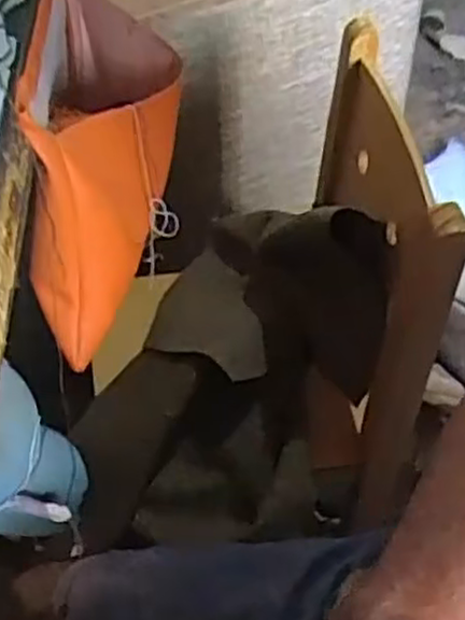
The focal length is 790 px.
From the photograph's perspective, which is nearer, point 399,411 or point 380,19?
point 399,411

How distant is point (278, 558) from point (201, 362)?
26.7cm

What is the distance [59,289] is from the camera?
51.6 centimetres

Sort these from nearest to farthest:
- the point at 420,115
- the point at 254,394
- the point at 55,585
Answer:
the point at 55,585 → the point at 254,394 → the point at 420,115

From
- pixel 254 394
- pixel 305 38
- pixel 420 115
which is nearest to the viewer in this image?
pixel 254 394

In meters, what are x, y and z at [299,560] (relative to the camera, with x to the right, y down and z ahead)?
(0.044, 0.163, 0.506)

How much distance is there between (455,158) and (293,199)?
21.99 inches

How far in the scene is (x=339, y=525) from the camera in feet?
3.15

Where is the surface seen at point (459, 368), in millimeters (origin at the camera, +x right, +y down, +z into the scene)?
(289, 77, 1032)

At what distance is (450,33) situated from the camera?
1.80 m

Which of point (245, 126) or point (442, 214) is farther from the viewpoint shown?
point (245, 126)

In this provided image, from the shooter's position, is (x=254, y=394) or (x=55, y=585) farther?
(x=254, y=394)

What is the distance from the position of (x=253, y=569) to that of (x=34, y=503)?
0.16m

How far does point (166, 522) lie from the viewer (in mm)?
749

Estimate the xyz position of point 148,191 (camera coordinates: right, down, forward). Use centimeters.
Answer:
(-5.6, -7.7, 52.3)

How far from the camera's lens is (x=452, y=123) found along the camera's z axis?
65.34 inches

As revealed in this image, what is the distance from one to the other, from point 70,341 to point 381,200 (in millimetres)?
343

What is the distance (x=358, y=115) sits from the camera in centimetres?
76.3

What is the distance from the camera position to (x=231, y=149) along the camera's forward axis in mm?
1028

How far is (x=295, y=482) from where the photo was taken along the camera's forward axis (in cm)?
74.5

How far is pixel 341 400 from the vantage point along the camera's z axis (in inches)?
29.95

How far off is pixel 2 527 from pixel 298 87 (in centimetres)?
72.1

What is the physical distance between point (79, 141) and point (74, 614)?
1.031 ft
